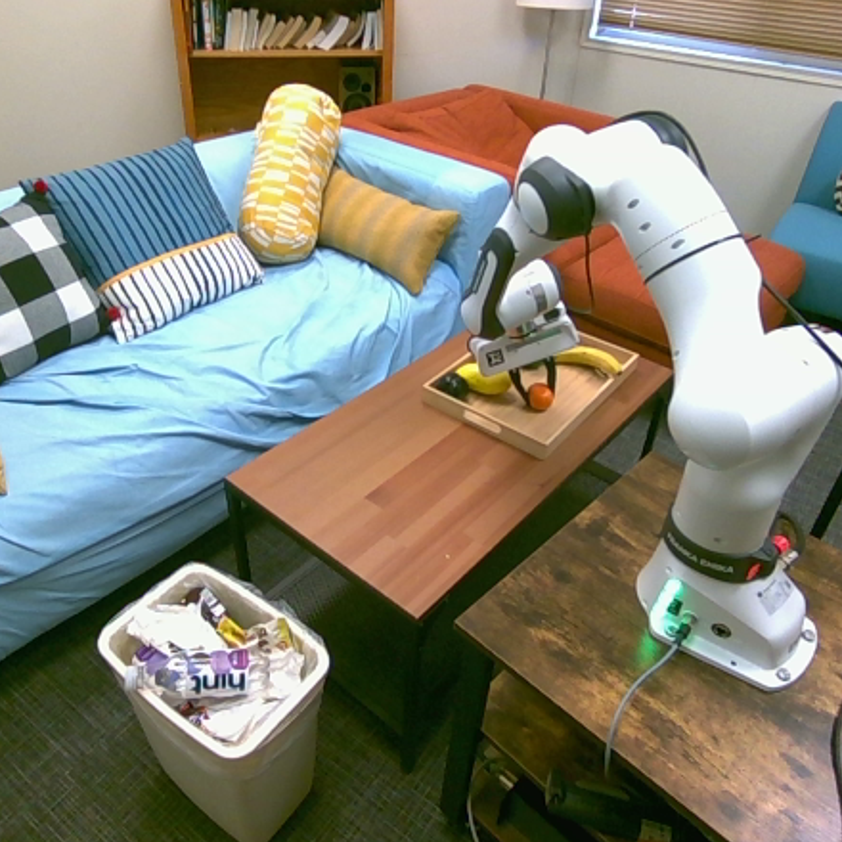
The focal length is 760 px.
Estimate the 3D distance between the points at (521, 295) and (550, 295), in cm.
5.5
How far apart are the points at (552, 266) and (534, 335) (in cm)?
18.4
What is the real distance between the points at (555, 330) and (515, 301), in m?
0.204
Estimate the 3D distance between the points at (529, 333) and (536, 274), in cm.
16.9
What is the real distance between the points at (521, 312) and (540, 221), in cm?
21.4
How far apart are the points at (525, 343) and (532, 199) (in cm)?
40.9
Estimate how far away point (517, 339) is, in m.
1.426
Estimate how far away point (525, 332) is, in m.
1.403
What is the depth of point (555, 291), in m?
1.287
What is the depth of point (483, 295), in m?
1.244
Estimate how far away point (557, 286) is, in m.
1.286
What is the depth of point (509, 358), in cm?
145.5
